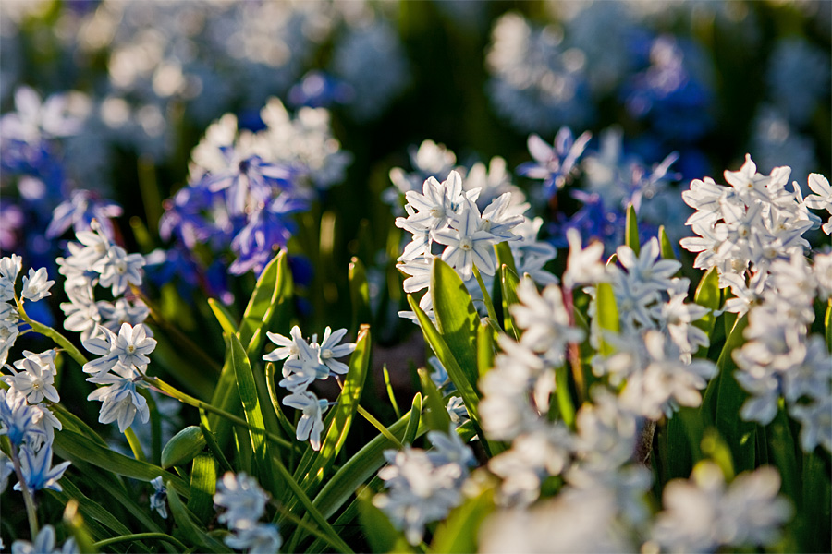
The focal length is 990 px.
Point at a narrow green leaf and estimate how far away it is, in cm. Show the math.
Location: (341, 412)
Endpoints: (312, 493), (369, 327)
Apparent size = √((369 - 312)² + (493 - 327)²) = 176 px
Physical size ≈ 7.1 cm
Depth = focal length × physical size / apparent size = 990 × 7.1 / 176 = 39.9 cm
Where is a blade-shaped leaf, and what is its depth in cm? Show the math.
Location: (251, 414)
Endpoints: (233, 334), (274, 495)
Apparent size = √((274 - 233)² + (495 - 334)²) = 166 px
Physical size ≈ 6.7 cm
Depth = focal length × physical size / apparent size = 990 × 6.7 / 166 = 40.0 cm
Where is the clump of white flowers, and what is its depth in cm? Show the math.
Location: (307, 373)
Endpoints: (299, 328), (312, 448)
Apparent size = √((312 - 299)² + (448 - 328)²) = 121 px
Physical size ≈ 4.6 cm
Depth = focal length × physical size / apparent size = 990 × 4.6 / 121 = 37.6 cm
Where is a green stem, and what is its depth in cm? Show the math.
Location: (212, 408)
Endpoints: (145, 379), (293, 447)
Apparent size = √((293 - 145)² + (447 - 379)²) = 163 px
Physical size ≈ 6.5 cm
Depth = focal length × physical size / apparent size = 990 × 6.5 / 163 = 39.5 cm
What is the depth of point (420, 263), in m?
0.39
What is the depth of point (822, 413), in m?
0.33
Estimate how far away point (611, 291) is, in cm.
34.6
